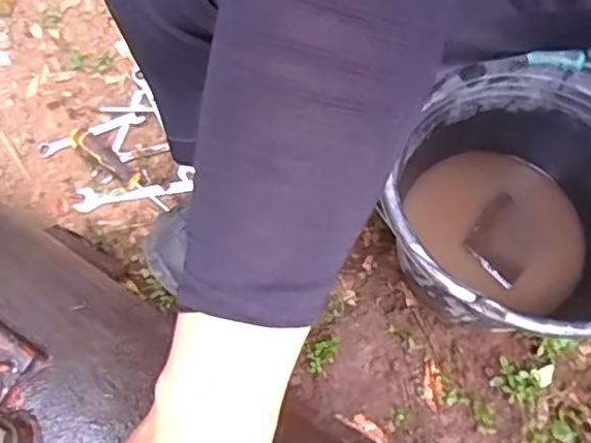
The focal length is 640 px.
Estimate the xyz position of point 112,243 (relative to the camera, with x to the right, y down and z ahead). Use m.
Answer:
(-0.217, 0.026, 0.746)

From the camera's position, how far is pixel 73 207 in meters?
0.759

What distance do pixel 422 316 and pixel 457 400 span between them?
99 millimetres

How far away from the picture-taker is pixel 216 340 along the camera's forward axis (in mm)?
292

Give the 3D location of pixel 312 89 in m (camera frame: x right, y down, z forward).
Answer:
(0.006, -0.049, 0.240)

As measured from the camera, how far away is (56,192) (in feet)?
2.506

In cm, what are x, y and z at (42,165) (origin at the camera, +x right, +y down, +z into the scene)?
(-31.0, -6.8, 77.4)

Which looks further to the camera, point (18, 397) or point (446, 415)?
point (446, 415)

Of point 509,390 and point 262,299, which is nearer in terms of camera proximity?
point 262,299

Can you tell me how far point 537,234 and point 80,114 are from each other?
564 mm

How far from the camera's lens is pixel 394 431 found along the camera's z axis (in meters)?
0.683

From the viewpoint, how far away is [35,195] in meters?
0.761

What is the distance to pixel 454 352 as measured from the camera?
0.715 m

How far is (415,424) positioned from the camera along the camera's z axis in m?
0.686

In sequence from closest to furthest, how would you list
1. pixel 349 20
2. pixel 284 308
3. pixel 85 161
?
pixel 349 20 → pixel 284 308 → pixel 85 161

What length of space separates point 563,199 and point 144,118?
49.6 centimetres

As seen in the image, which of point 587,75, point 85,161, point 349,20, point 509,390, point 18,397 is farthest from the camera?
point 85,161

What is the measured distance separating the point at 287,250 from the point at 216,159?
0.153ft

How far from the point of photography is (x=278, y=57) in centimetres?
23.6

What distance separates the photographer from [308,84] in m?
0.239

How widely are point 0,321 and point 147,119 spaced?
1.376 ft

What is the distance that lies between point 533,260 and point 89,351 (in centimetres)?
47.2

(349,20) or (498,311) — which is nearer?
(349,20)
